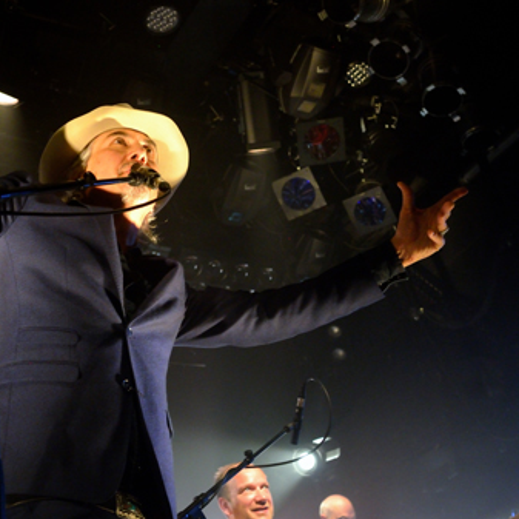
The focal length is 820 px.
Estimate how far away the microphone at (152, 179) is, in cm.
199.7
